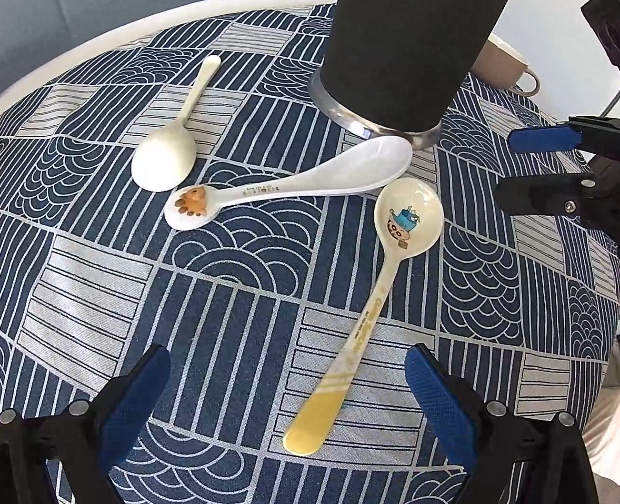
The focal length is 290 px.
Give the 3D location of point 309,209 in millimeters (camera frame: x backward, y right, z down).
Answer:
(-161, 0, -23)

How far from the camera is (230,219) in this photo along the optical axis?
0.151 metres

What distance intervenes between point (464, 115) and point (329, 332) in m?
0.256

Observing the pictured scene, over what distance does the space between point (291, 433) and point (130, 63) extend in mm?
335

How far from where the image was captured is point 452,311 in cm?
15.1

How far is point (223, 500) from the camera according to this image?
3.59 inches

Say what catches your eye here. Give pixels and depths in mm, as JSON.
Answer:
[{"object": "plain white spoon", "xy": [166, 158], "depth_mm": 148}, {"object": "woven cloth tablecloth", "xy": [240, 316], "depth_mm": 131}]

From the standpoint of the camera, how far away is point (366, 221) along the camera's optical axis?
0.166 metres

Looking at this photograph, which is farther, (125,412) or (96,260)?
(96,260)

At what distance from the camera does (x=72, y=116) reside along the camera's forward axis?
0.551 feet

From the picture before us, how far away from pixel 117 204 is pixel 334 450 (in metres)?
0.175

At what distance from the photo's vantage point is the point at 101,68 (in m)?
0.203

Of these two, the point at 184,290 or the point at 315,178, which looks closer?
the point at 184,290

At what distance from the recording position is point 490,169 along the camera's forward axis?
21.4 centimetres

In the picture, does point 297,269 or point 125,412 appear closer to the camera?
point 125,412

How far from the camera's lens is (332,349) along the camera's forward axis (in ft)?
0.429

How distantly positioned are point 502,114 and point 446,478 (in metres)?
0.374

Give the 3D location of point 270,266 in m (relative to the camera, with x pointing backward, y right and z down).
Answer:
(-0.143, -0.020, 0.007)
